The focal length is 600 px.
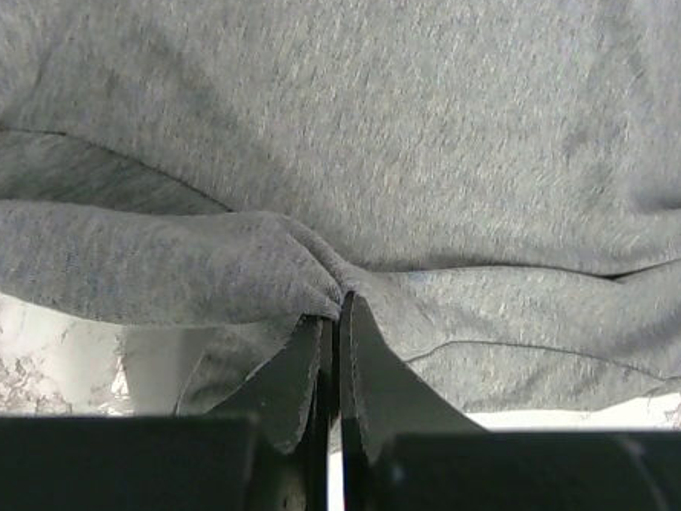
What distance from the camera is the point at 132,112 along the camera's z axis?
193mm

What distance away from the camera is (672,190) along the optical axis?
33.5 centimetres

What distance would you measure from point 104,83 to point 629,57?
0.25 m

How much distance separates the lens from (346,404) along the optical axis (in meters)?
0.09

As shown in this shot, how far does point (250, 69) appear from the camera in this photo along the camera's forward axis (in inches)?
8.18

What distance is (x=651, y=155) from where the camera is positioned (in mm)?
318

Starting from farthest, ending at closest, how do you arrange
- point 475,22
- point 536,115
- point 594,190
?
point 594,190
point 536,115
point 475,22

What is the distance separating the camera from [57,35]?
7.03 inches

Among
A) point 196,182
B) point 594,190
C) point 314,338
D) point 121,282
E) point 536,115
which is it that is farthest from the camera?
point 594,190

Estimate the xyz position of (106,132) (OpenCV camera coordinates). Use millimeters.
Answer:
(-75, -40, 192)

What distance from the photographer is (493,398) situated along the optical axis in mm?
301

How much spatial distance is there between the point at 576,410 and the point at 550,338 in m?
0.05

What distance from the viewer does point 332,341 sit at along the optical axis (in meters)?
0.12

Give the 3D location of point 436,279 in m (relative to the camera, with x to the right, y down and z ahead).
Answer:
(0.043, 0.010, 0.265)

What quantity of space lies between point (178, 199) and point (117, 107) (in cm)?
3.6

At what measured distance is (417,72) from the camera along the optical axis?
0.24 m

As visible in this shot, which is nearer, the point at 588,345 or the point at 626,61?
the point at 626,61

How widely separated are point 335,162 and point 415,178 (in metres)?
0.04

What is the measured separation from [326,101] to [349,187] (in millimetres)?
35

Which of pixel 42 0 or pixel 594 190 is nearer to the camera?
pixel 42 0

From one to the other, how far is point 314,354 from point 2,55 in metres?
0.14

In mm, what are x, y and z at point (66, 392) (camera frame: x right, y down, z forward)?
(-93, 46, 203)
